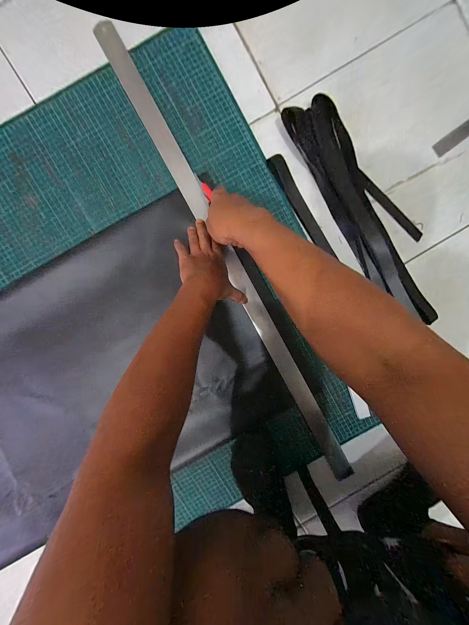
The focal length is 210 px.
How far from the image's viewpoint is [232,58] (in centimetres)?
40.4

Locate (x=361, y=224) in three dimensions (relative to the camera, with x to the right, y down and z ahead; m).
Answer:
(0.249, -0.173, 0.412)

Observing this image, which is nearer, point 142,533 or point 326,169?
point 142,533

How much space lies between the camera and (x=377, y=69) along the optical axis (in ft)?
1.368

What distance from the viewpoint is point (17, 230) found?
41.3 cm

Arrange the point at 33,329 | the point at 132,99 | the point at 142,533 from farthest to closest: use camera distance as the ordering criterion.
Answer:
the point at 33,329, the point at 132,99, the point at 142,533

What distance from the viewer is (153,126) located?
15.74 inches

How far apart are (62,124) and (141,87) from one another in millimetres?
168

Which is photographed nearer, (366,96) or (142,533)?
(142,533)

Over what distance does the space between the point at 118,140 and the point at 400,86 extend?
57.6 cm

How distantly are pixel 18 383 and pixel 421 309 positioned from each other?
2.820ft

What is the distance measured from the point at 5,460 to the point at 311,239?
79.1 centimetres

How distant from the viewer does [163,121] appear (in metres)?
0.400

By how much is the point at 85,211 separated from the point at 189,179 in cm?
21.3

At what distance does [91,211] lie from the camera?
411mm

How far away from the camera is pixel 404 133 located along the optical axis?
0.429 m

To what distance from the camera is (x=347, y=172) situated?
1.342 ft

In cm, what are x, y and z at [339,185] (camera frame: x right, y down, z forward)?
(20.8, -25.0, 41.4)

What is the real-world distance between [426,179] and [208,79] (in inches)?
18.68

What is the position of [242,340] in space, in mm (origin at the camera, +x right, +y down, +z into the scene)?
(17, 60, 442)

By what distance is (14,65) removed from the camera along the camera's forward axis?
397mm

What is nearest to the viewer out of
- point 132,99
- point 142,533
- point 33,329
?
point 142,533

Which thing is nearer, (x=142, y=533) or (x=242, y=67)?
(x=142, y=533)
